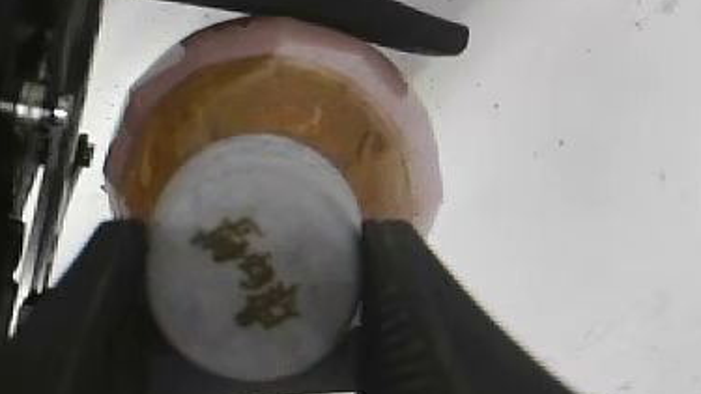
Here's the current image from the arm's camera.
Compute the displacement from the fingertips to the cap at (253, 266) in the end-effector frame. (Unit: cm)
0.1 left, 1.4 up and 1.4 back
